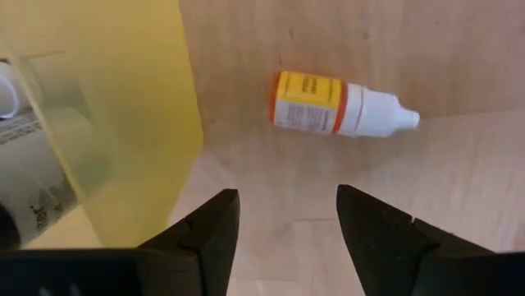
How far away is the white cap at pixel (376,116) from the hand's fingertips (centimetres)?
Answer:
About 4.5 cm straight-line.
